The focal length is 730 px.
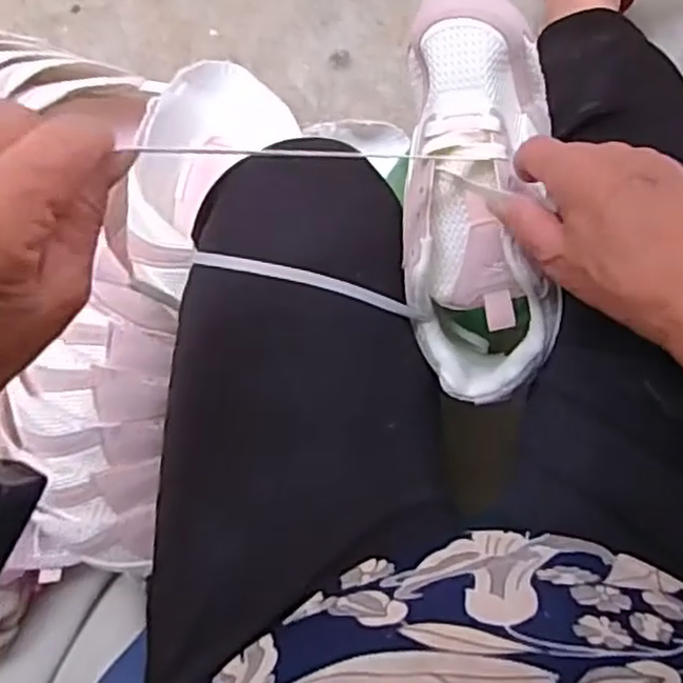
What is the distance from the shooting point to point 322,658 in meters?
0.330

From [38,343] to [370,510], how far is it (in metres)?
0.195

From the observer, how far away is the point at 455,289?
0.405 m

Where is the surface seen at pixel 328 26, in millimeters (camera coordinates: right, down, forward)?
(-15, -353, 778)

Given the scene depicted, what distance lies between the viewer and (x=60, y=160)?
0.231 metres

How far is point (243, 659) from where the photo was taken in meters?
0.357

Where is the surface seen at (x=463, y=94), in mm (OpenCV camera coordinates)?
(67, -136, 378)

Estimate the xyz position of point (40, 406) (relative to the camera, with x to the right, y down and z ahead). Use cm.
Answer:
(-19.9, 3.8, 54.8)

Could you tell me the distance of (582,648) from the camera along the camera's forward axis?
0.296 metres

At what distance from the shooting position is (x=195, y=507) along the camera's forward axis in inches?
16.22

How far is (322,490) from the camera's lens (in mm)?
385

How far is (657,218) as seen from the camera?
0.974 feet

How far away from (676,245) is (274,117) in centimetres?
42.6

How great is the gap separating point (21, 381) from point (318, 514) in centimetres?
27.2

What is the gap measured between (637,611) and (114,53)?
759 millimetres

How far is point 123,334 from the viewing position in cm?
54.5

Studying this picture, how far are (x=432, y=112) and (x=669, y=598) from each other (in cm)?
26.5

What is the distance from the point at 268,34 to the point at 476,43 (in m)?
0.485
